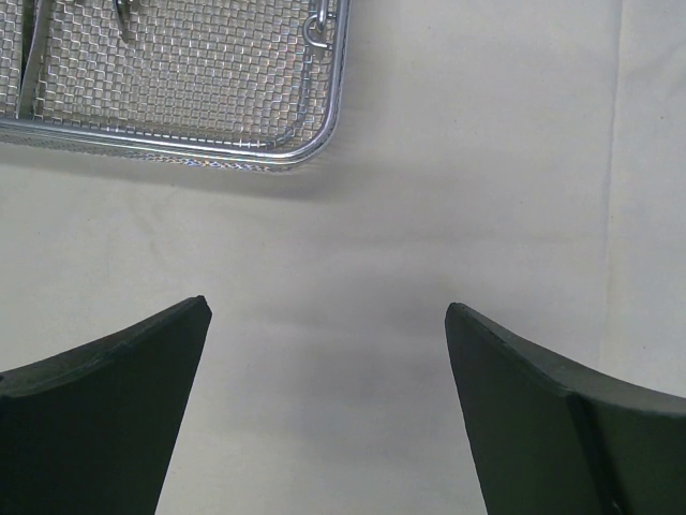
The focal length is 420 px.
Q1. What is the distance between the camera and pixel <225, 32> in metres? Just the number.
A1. 0.248

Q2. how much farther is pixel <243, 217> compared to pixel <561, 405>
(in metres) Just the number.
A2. 0.177

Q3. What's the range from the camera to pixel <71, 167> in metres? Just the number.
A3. 0.240

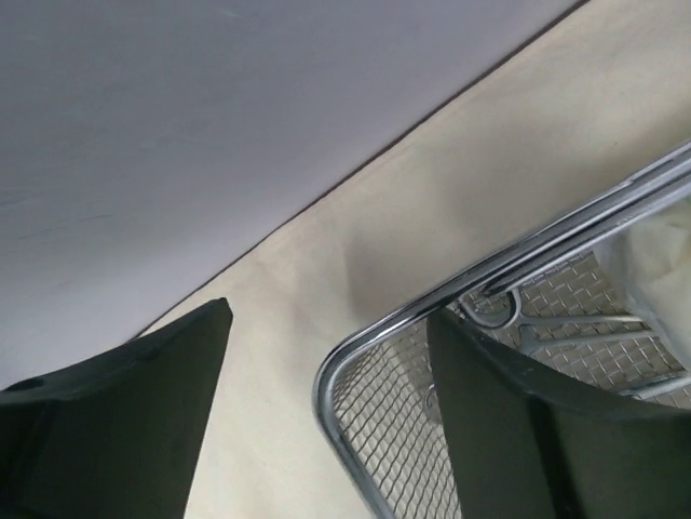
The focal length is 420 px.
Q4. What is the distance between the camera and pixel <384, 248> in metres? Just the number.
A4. 0.207

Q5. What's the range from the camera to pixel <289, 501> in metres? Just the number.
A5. 0.252

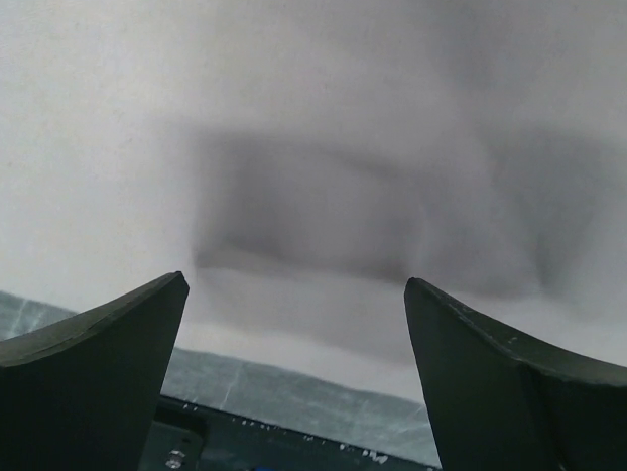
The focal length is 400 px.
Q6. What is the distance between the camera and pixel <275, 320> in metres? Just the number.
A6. 0.181

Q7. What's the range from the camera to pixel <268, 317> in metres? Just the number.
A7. 0.180

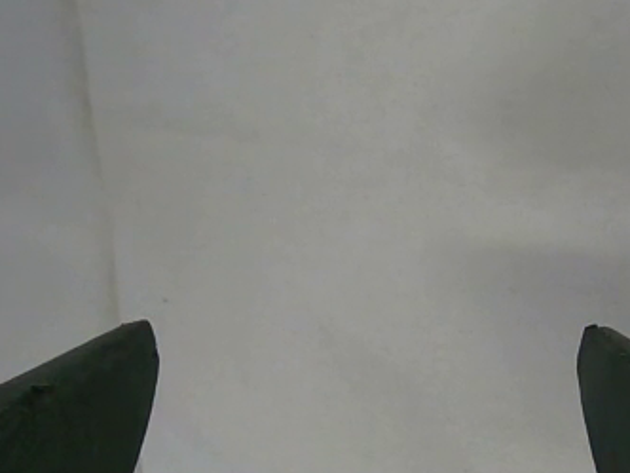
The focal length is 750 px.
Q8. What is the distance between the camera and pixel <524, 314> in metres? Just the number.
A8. 0.219

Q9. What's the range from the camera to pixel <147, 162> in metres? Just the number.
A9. 0.278

